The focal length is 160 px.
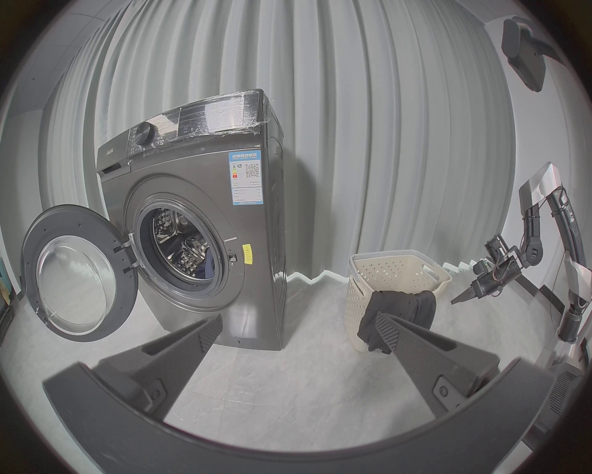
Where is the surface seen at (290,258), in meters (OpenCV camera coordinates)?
(-0.032, 0.134, 0.975)

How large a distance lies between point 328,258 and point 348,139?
0.734 metres

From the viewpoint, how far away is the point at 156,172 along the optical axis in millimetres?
297

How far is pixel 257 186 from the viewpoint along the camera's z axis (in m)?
0.315

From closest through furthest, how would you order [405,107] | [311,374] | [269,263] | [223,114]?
1. [223,114]
2. [269,263]
3. [311,374]
4. [405,107]

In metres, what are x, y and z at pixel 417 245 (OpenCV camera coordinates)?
(0.877, 0.062, 0.976)

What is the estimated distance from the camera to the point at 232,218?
34.4cm

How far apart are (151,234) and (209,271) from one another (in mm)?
257

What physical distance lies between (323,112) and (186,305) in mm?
1020

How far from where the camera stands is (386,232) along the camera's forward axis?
0.944 meters

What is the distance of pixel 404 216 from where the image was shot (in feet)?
2.900

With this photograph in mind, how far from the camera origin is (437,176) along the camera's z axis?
770 mm

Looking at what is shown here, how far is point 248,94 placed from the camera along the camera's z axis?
240 millimetres

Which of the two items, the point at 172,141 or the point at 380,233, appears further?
the point at 380,233

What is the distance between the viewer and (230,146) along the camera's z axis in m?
0.279

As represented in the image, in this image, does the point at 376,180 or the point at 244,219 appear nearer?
the point at 244,219

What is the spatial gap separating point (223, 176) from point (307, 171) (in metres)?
0.565
